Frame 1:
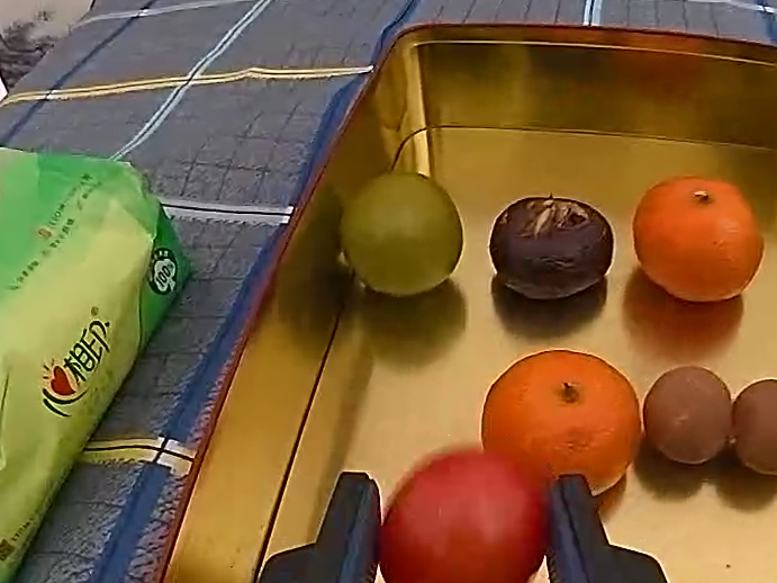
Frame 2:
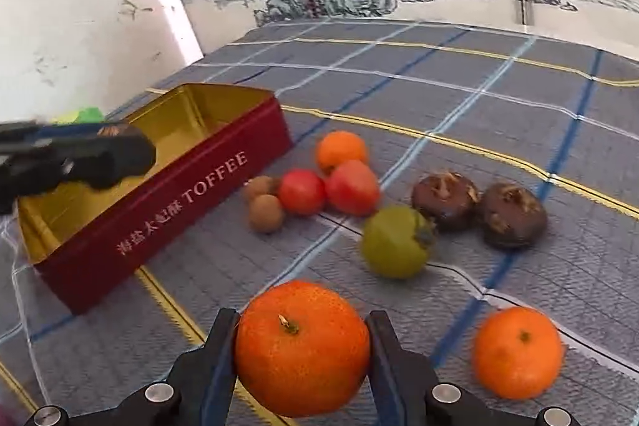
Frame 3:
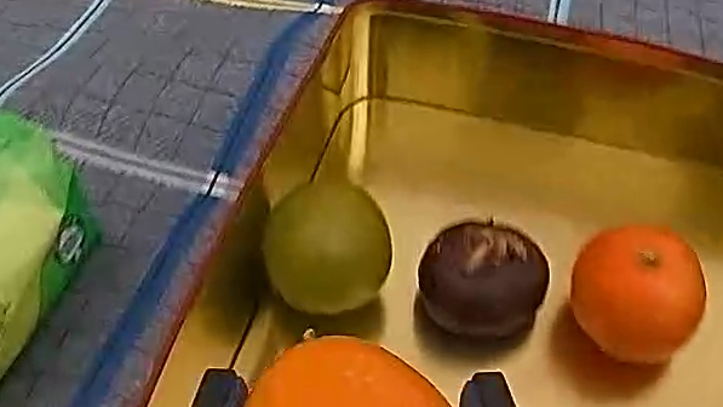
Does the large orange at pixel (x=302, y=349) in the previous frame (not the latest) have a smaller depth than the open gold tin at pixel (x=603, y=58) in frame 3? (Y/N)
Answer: Y
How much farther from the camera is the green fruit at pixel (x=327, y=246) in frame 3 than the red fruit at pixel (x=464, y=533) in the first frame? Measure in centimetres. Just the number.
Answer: 10.3
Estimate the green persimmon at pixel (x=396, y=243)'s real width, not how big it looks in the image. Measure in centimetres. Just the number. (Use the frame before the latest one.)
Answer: 3.5
